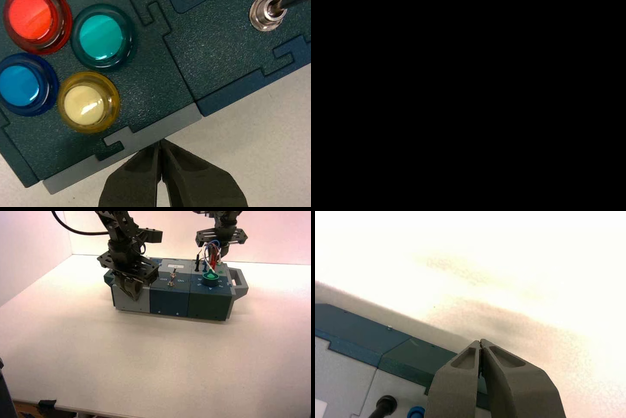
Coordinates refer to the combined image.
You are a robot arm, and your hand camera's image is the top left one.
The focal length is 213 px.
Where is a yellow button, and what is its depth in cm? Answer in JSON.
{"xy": [87, 101], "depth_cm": 10.7}
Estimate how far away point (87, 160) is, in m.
0.124
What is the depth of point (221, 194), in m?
0.072
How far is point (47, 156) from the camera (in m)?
0.124
